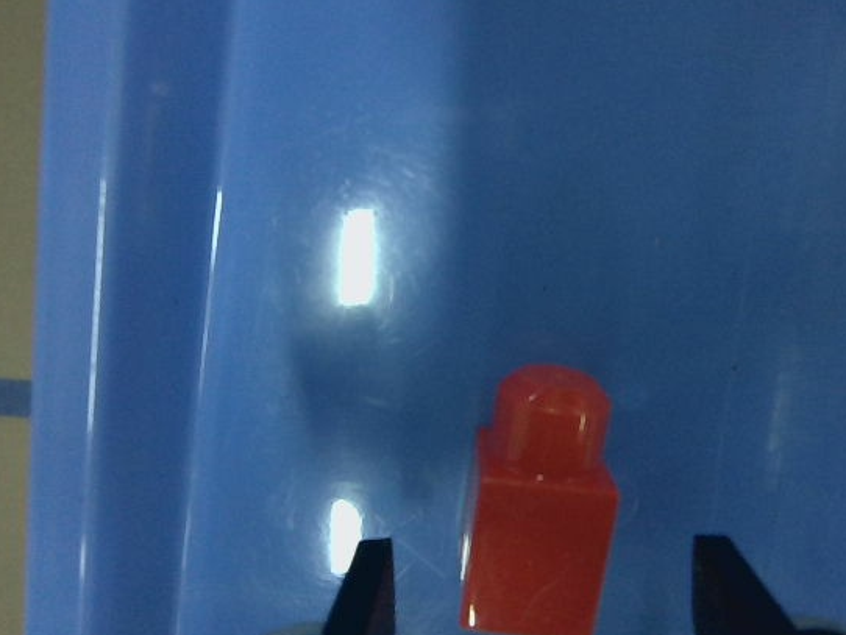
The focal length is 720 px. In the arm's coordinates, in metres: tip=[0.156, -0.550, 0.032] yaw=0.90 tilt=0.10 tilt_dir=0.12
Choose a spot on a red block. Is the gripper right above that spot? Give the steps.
Red block: at (540, 535)
Where the gripper would land: (536, 554)
Gap right in the picture ≈ 0.001 m
Gap up in the picture ≈ 0.003 m
Picture right, in the arm's axes = (cos(yaw), sin(yaw)) = (cos(0.90), sin(0.90)) = (0.622, 0.783)
Picture up, in the arm's axes = (-sin(yaw), cos(yaw)) = (-0.783, 0.622)
Move = gap right * picture right + gap up * picture up = 0.001 * (0.622, 0.783) + 0.003 * (-0.783, 0.622) = (-0.002, 0.003) m
Target = tip + move = (0.156, -0.550) + (-0.002, 0.003) = (0.154, -0.547) m
Length of the move = sqrt((-0.002)^2 + 0.003^2) = 0.004 m
Lined up (within 0.02 m)? 0.004 < 0.02, so yes
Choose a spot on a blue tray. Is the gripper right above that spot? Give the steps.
Blue tray: at (686, 170)
Where the gripper would land: (536, 554)
Gap right in the picture ≈ 0.043 m
Gap up in the picture ≈ 0.086 m
Picture right, in the arm's axes = (cos(yaw), sin(yaw)) = (cos(0.90), sin(0.90)) = (0.622, 0.783)
Picture up, in the arm's axes = (-sin(yaw), cos(yaw)) = (-0.783, 0.622)
Move = gap right * picture right + gap up * picture up = 0.043 * (0.622, 0.783) + 0.086 * (-0.783, 0.622) = (-0.041, 0.087) m
Target = tip + move = (0.156, -0.550) + (-0.041, 0.087) = (0.115, -0.463) m
Length of the move = sqrt((-0.041)^2 + 0.087^2) = 0.096 m
Lined up (within 0.02 m)? 0.096 >= 0.02, so no
